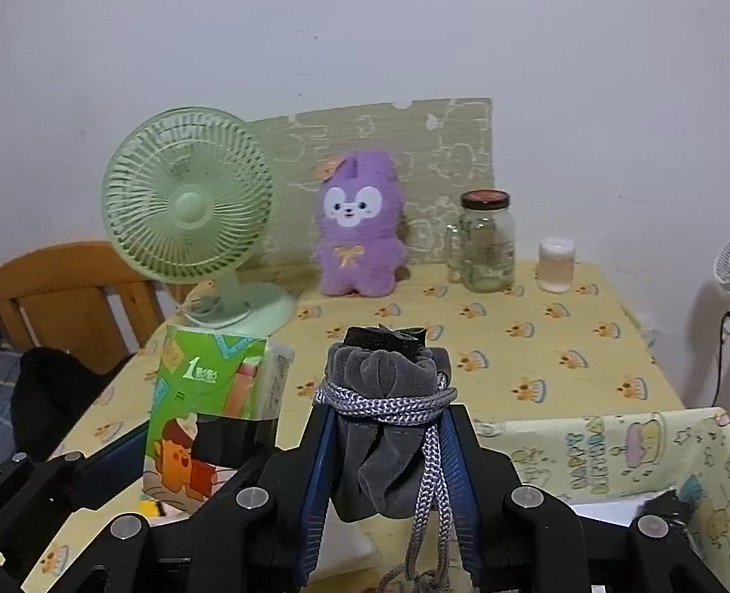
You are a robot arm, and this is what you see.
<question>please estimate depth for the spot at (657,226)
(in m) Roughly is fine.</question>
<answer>0.61 meters.</answer>
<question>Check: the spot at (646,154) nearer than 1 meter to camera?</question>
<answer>Yes.</answer>
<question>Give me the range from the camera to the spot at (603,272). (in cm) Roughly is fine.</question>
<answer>67 centimeters.</answer>
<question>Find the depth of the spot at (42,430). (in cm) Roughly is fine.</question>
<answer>67 centimeters.</answer>
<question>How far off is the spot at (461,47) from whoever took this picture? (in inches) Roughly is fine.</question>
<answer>22 inches.</answer>
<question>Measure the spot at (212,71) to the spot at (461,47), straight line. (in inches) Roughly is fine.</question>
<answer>16 inches.</answer>
